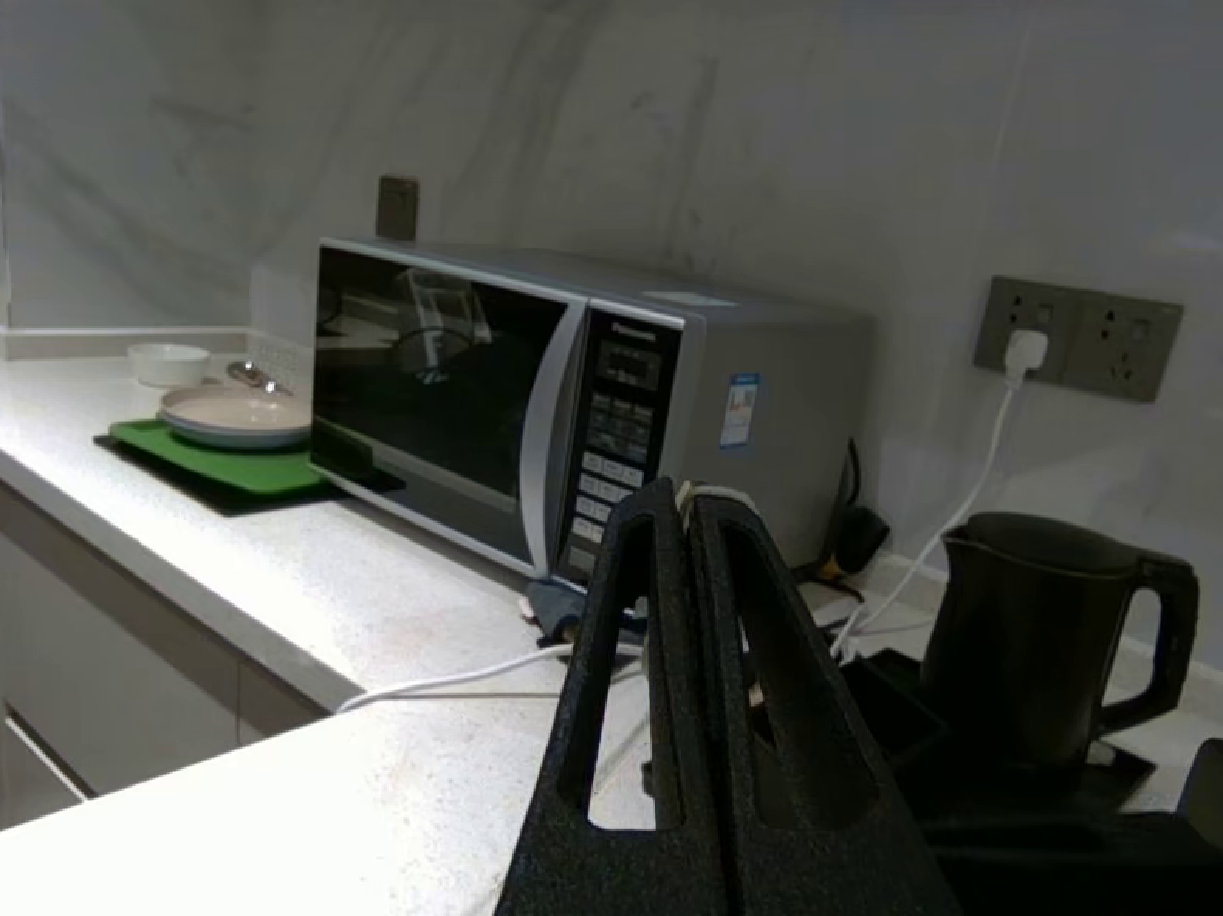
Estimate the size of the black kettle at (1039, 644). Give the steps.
True size ≈ 18.2 cm
Edges: (933, 626), (1186, 671)
Apparent size = √((1186 − 933)² + (671 − 626)²) = 257 px
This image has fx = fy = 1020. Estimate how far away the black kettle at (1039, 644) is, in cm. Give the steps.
Depth = focal length × true size / apparent size = 1020 × 18.2 / 257 = 72.2 cm
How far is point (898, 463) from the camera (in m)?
1.071
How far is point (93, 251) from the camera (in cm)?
154.3
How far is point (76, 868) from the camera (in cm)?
53.7
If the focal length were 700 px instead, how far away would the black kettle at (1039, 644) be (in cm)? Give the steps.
Depth = focal length × true size / apparent size = 700 × 18.2 / 257 = 49.6 cm
